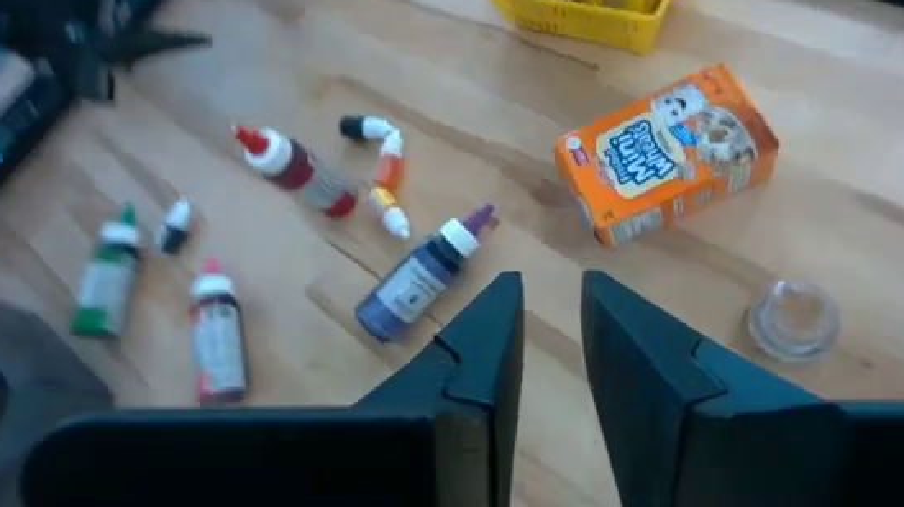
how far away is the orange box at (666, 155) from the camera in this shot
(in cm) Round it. I'd estimate 33 cm.
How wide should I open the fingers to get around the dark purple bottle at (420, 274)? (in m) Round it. Around 0.03 m, I'd say.
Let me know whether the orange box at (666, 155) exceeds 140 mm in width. No
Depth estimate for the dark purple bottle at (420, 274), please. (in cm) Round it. The camera is 36 cm from the dark purple bottle at (420, 274).
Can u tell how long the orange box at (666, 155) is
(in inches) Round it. Somewhere around 5 in.
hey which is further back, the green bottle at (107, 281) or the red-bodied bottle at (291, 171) The green bottle is the more distant one.
